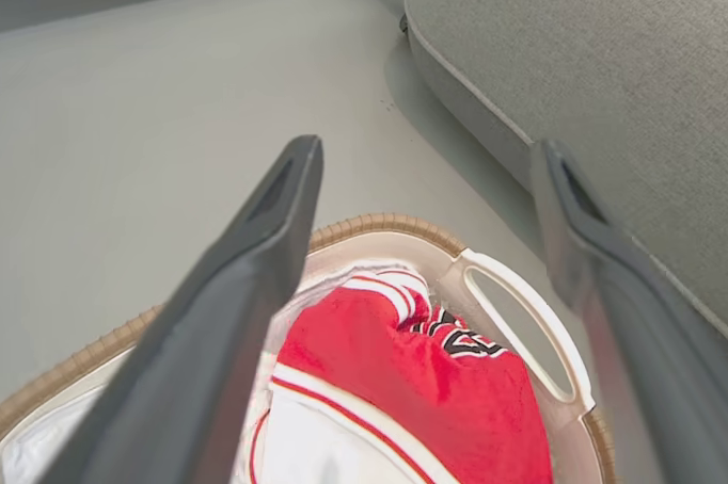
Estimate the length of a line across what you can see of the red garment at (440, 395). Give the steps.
Real size ≈ 8.8 cm
Edges: (398, 462), (480, 335)
Apparent size = √((480 - 398)² + (462 - 335)²) = 151 px
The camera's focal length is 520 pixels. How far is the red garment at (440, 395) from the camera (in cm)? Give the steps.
Depth = focal length × real size / apparent size = 520 × 8.8 / 151 = 30.3 cm
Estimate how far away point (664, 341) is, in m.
0.07
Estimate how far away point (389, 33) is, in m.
0.76
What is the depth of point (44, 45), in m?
0.58
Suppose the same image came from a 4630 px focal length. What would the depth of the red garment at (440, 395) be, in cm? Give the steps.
Depth = focal length × real size / apparent size = 4630 × 8.8 / 151 = 269.8 cm
